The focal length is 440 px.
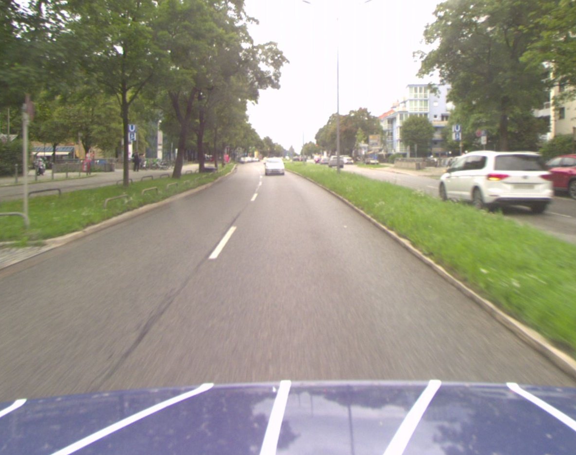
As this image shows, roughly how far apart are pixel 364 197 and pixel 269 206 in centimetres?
320

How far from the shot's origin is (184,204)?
1585 centimetres

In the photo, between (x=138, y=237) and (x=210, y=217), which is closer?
(x=138, y=237)

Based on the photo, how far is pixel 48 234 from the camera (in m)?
8.78

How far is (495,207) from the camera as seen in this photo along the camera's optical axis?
10912 mm

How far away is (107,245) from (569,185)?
9973mm

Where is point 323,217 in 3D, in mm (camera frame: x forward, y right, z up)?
(11668, 921, 302)

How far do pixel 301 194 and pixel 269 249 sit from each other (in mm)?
10338

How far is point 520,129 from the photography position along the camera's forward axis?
4228 centimetres

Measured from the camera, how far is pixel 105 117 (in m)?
53.5

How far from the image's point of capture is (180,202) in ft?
57.2

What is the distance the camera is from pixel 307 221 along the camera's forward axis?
36.5ft

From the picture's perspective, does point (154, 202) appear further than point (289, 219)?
Yes

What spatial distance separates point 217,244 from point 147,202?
682cm

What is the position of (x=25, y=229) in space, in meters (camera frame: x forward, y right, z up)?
(8.57, -5.04, -0.01)

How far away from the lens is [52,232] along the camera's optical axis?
888 centimetres

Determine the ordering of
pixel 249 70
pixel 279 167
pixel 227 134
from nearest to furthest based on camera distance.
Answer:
pixel 249 70 < pixel 279 167 < pixel 227 134

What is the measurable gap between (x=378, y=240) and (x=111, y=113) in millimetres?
53907

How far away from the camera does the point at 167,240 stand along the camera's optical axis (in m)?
9.17

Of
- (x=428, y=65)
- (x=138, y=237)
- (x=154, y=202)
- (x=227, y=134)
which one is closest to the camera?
(x=138, y=237)

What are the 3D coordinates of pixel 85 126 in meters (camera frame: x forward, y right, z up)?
(52.89, -24.85, 12.50)

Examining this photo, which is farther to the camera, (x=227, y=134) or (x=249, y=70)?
(x=227, y=134)

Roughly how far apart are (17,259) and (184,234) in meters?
3.18
